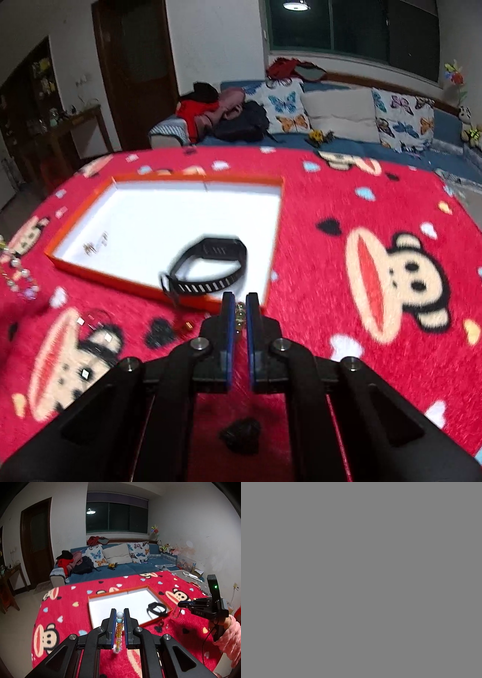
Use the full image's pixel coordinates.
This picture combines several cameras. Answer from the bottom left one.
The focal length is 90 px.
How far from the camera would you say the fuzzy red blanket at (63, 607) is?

About 35 centimeters from the camera.

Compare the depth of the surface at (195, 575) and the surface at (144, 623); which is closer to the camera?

the surface at (144, 623)

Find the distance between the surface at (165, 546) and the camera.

Depth: 212 centimeters.

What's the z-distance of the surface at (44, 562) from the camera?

158 centimeters.

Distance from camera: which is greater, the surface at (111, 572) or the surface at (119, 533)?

the surface at (119, 533)

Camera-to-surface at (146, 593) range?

45 centimeters from the camera.

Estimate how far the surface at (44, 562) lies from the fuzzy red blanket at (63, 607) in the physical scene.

207 centimeters

